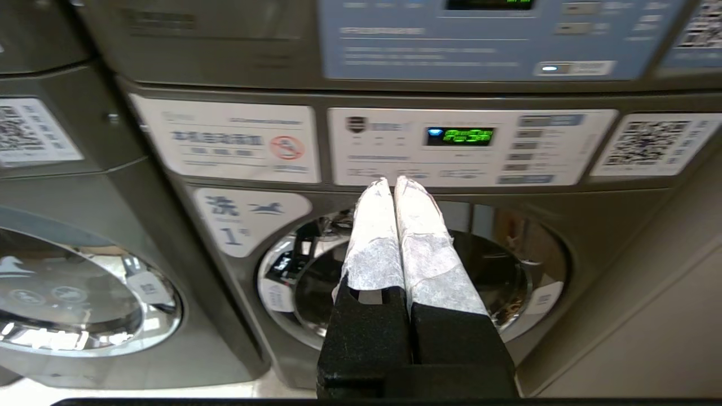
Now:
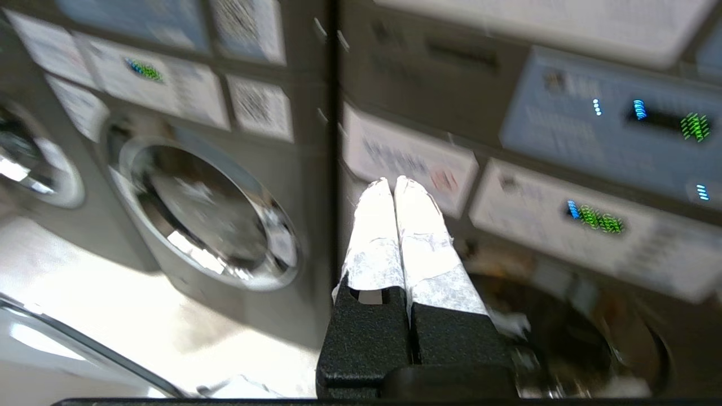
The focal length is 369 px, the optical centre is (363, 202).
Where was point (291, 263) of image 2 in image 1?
[172, 302]
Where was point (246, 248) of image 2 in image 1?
[113, 307]
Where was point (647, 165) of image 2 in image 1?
[492, 55]
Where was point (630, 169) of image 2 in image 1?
[476, 66]
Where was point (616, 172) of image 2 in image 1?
[463, 75]
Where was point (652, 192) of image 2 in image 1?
[506, 86]
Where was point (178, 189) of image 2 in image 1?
out of view
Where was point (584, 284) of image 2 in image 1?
[480, 210]
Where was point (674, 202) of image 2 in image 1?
[530, 91]
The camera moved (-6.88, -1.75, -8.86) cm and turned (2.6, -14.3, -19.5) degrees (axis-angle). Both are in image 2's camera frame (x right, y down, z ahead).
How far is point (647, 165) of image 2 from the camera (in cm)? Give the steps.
Match in image 1: (492, 55)
Lens distortion: small
Corrected for the turn = (492, 55) rotated by (-2.6, 14.3, 19.5) degrees = (651, 128)
Disparity in y = 128 - 165 = -37 px
Pixels from centre = 128 - 202 = -74 px
Depth = (focal length · move down - pixels from centre · move ahead) / disparity = (369 · (-1.75) - (-74) · (-8.86)) / (-37) = (-645.75 - 655.64) / (-37) = -1301.39 / (-37) = 35.2 cm
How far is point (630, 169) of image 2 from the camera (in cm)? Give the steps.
Match in image 1: (476, 66)
Lens distortion: small
Corrected for the turn = (476, 66) rotated by (-2.6, 14.3, 19.5) degrees = (627, 135)
Disparity in y = 135 - 169 = -34 px
Pixels from centre = 135 - 202 = -67 px
Depth = (focal length · move down - pixels from centre · move ahead) / disparity = (369 · (-1.75) - (-67) · (-8.86)) / (-34) = (-645.75 - 593.62) / (-34) = -1239.37 / (-34) = 36.5 cm
